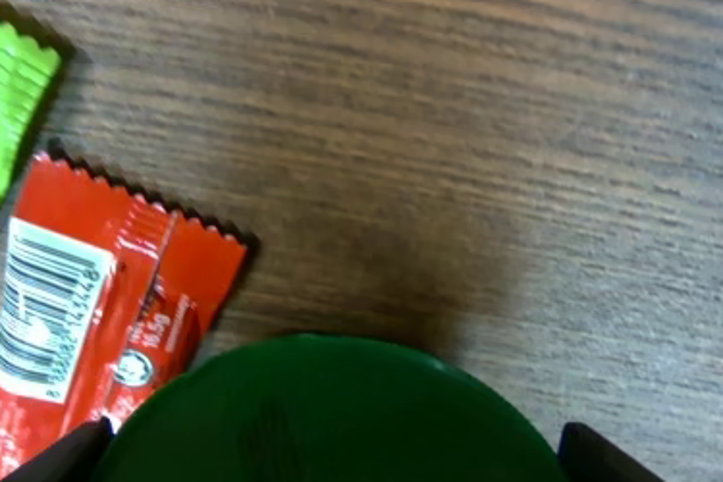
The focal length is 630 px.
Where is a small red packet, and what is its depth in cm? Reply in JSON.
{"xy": [120, 274], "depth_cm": 9.8}
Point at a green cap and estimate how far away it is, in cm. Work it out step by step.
Location: (326, 455)
Edges: (107, 454), (552, 454)
Apparent size = 552 - 107 = 445 px
Real size ~ 5.9 cm
Distance = focal length * real size / apparent size = 630 * 5.9 / 445 = 8.4 cm
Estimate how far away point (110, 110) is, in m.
0.090
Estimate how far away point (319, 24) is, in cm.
8.3
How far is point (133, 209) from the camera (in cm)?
9.5
